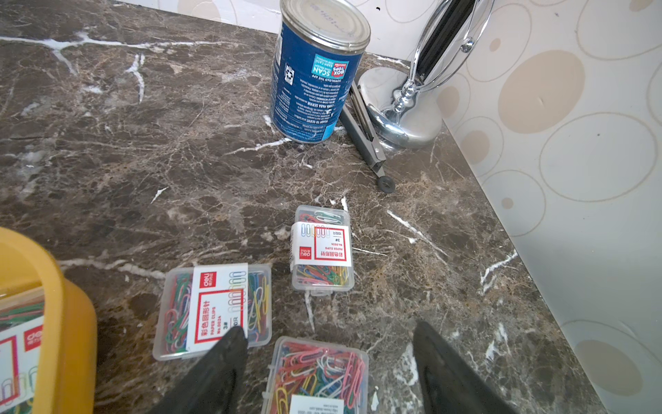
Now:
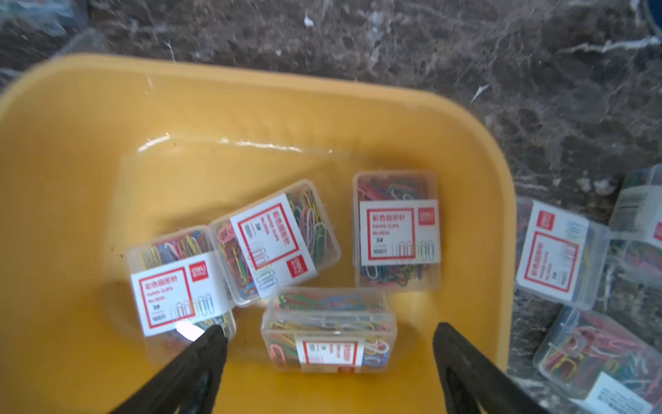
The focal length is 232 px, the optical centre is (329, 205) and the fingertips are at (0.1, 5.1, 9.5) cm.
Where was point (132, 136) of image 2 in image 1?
out of view
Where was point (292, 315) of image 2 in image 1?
out of view
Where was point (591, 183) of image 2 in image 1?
[272, 234]
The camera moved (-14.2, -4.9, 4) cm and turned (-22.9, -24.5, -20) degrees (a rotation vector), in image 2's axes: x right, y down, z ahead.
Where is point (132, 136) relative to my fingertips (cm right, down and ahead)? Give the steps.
Same point in image 1: out of view, so can't triangulate
Depth ≈ 15.8 cm
Right of the camera ≈ -13.5 cm
Down from the camera ≈ -4.4 cm
Offset = (right, down, depth) - fingertips = (-13.5, -4.4, 15.8) - (0.1, 5.1, 9.5) = (-13.6, -9.5, 6.3) cm
Between the fingers? no
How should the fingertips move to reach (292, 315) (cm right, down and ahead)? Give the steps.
Same point in image 1: out of view, so can't triangulate
Depth ≈ 12.2 cm
Right of the camera ≈ -2.0 cm
Down from the camera ≈ 5.4 cm
Offset = (right, down, depth) - fingertips = (-2.0, 5.4, 12.2) - (0.1, 5.1, 9.5) = (-2.1, 0.3, 2.7) cm
Between the fingers? no
